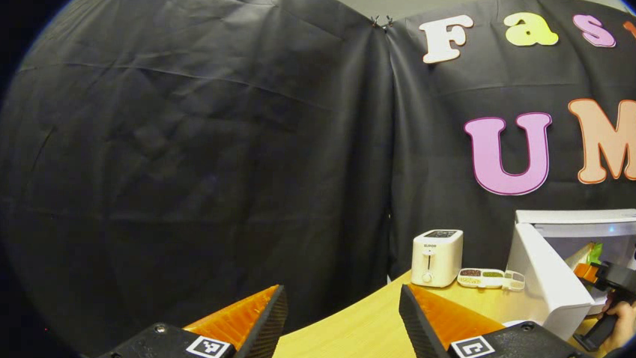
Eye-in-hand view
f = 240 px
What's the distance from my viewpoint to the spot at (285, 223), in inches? It's about 23 in away.
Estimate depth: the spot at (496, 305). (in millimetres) About 367 mm from the camera.
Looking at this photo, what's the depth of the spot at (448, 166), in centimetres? Its depth is about 77 cm.
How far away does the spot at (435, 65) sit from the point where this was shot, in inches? Somewhere near 32 in.
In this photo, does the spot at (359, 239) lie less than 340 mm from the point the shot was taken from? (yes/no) No
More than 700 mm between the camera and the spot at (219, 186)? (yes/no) No
